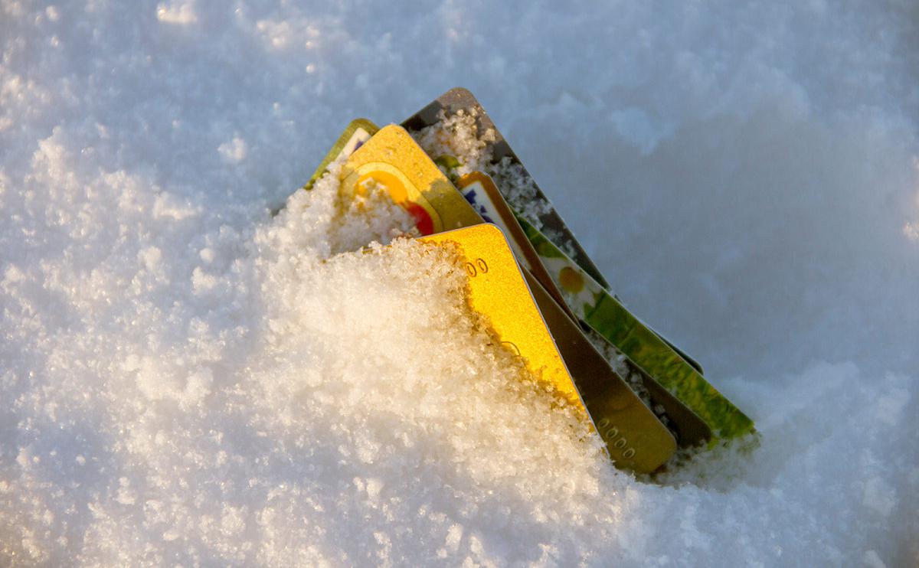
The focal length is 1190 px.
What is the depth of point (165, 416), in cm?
22.5
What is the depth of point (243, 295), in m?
0.235
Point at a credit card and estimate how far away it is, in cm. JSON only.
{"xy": [504, 300], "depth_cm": 22.6}
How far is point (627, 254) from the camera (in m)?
0.272
